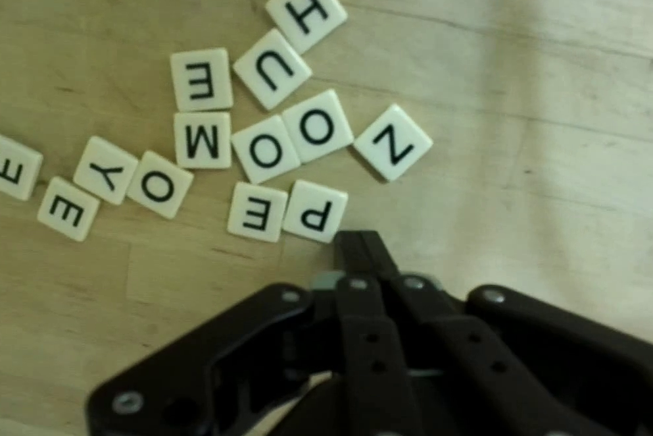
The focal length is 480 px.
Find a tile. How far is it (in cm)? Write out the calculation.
Pixel: (271, 68)
Edge pixels: (252, 46), (291, 92)
Size in the image = √((291 − 252)² + (92 − 46)²) = 60 px
True size ≈ 1.9 cm
Depth = focal length × true size / size in the image = 480 × 1.9 / 60 = 15.2 cm
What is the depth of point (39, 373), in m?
0.201
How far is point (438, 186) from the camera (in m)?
0.163
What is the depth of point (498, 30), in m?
0.148
